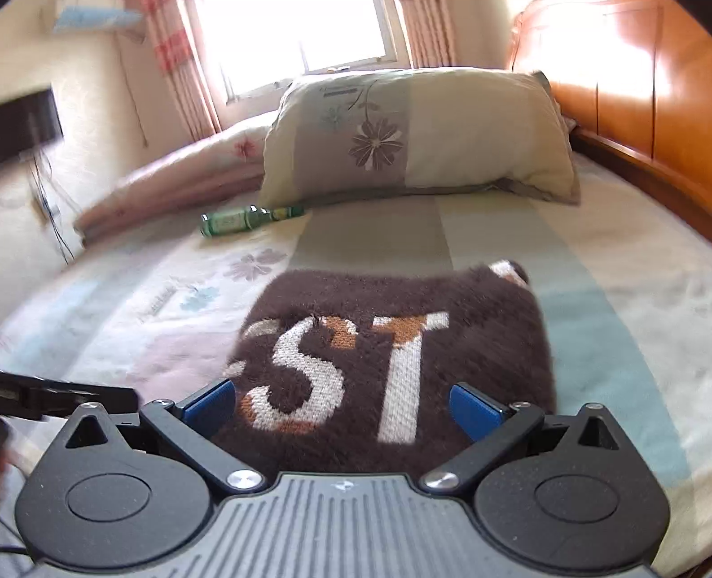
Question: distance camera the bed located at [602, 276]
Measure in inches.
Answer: 12.2

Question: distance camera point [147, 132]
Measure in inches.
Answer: 95.5

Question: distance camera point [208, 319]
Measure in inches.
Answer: 15.9

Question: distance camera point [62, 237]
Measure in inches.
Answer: 59.6

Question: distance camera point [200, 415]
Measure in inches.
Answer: 3.7

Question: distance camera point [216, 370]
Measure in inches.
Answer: 12.5

